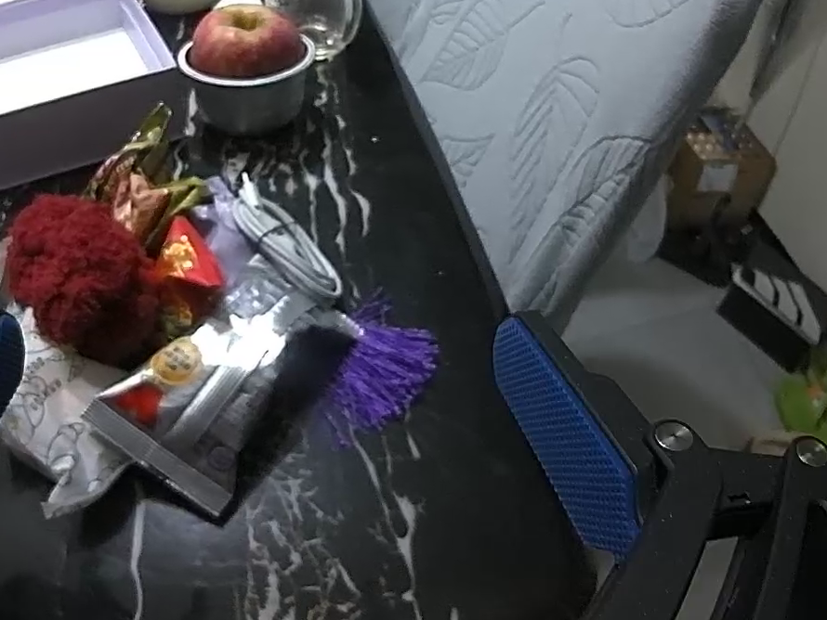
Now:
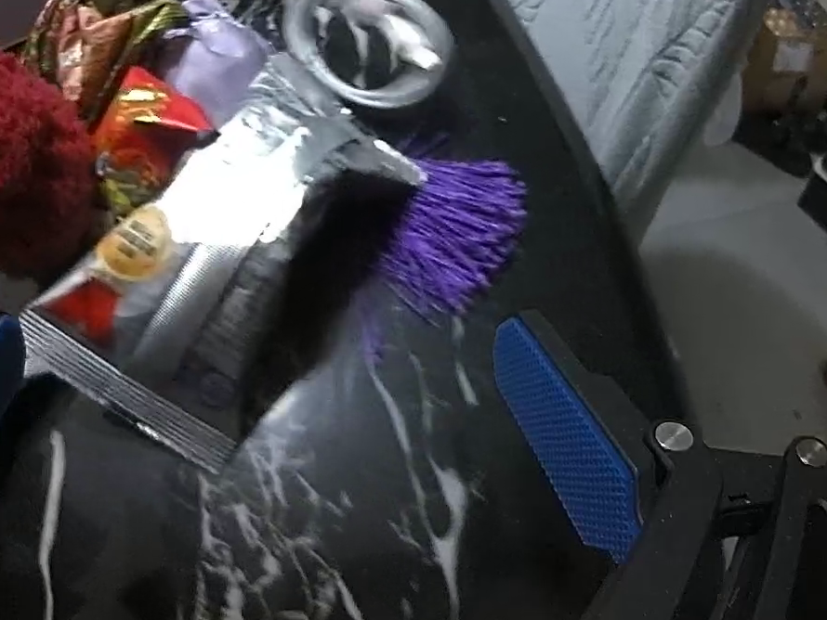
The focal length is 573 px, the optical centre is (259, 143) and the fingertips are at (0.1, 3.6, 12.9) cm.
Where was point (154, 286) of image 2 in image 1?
[188, 388]
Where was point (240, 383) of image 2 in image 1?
[238, 453]
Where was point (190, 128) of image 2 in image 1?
[209, 284]
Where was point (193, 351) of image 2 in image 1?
[209, 432]
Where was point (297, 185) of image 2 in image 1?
[282, 333]
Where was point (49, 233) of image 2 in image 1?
[126, 333]
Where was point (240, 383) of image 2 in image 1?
[238, 453]
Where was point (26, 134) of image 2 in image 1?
[126, 260]
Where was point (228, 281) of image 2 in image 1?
[237, 389]
